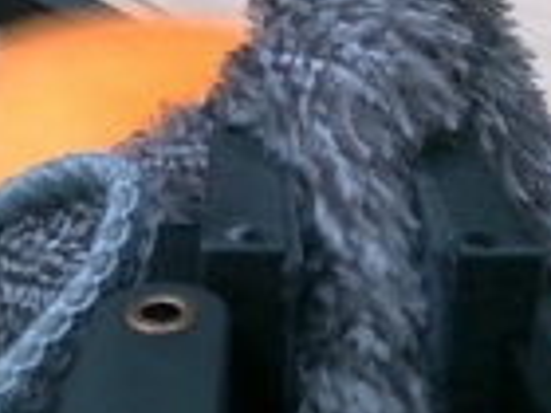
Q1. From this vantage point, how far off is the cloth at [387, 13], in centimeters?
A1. Maybe 8.9 centimeters.

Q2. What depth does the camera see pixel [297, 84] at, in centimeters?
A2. It's 8.6 centimeters away.

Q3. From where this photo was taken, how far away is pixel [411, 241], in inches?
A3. Pixel [411, 241] sits about 3.2 inches away.

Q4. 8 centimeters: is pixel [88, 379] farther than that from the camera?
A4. Nope.

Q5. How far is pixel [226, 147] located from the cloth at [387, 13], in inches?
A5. They're about 0.9 inches apart.

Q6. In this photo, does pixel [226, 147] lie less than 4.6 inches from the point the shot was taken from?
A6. Yep.

